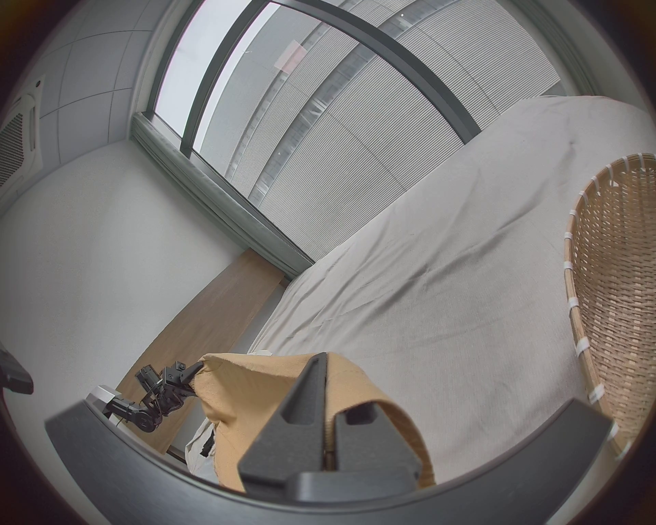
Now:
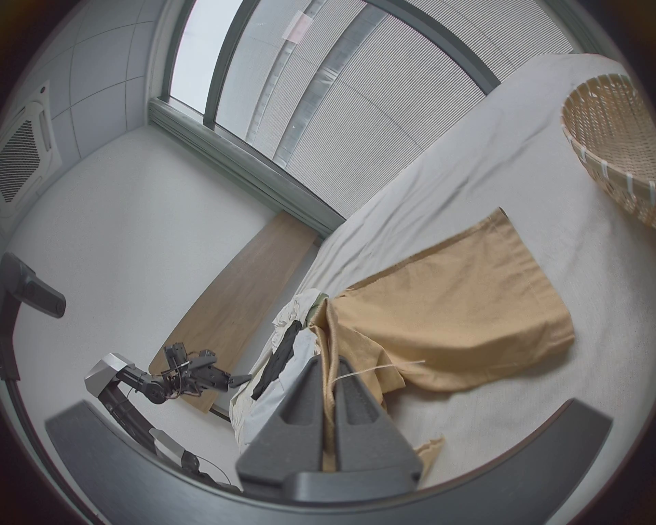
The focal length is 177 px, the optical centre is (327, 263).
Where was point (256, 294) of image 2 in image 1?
[214, 338]
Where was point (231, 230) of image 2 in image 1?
[195, 267]
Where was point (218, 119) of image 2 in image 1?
[195, 145]
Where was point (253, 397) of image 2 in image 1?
[203, 453]
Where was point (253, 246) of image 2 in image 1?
[215, 286]
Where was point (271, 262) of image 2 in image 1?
[232, 304]
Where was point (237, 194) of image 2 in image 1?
[206, 227]
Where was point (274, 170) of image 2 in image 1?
[243, 207]
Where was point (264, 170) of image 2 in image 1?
[233, 206]
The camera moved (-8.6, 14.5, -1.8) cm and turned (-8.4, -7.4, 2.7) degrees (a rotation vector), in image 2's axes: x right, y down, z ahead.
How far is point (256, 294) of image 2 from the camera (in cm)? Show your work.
In image 1: (214, 338)
Lens distortion: too large to triangulate
Depth by eye ≈ 107.4 cm
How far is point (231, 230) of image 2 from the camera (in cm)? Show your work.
In image 1: (195, 267)
Lens distortion: too large to triangulate
Depth by eye ≈ 122.4 cm
